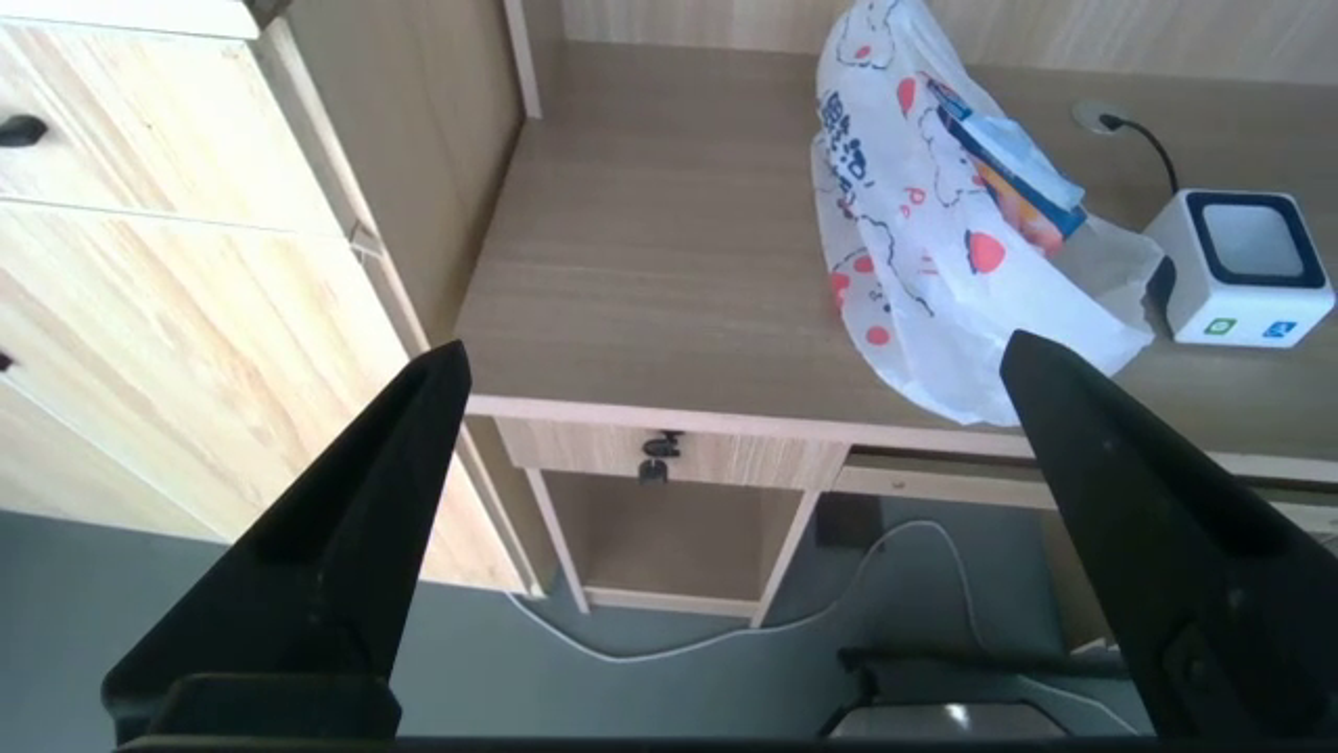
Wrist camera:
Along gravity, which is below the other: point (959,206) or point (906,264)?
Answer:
point (906,264)
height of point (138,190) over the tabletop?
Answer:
roughly 13.0 centimeters
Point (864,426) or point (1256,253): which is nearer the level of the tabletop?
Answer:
point (864,426)
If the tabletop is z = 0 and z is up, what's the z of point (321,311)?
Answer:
roughly 2.8 centimeters
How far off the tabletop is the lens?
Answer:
roughly 42.3 centimeters
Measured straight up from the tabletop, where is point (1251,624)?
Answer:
roughly 34.9 centimeters
